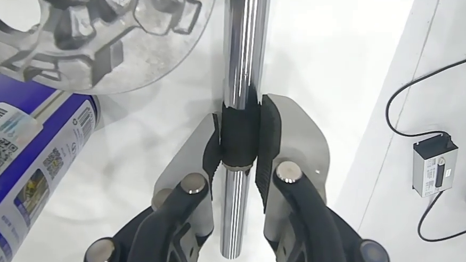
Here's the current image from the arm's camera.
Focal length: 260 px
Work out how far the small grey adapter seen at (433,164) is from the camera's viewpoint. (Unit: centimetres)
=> Around 86 cm.
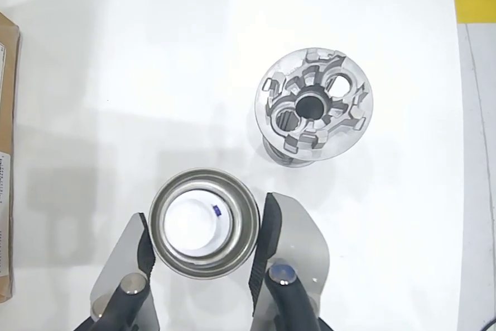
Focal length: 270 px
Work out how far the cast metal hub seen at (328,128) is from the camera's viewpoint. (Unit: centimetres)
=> Around 13 cm.
